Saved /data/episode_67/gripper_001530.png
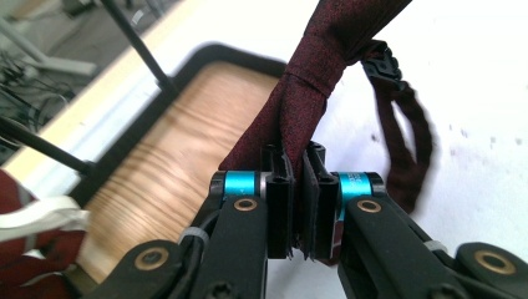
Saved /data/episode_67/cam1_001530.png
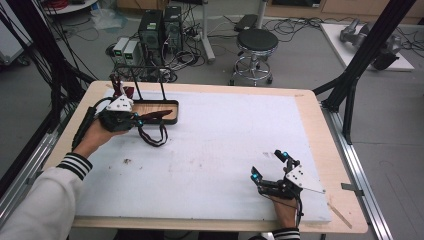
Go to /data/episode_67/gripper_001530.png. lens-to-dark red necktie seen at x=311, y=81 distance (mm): 86
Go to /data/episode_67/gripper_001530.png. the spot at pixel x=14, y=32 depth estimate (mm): 1243
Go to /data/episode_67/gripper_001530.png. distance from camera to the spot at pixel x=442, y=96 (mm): 202
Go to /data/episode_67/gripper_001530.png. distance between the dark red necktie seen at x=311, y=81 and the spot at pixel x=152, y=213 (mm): 157
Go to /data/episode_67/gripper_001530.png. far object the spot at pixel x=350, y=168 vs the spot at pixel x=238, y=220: spot at pixel x=350, y=168
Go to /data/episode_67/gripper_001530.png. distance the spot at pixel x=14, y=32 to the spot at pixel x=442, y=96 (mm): 1729
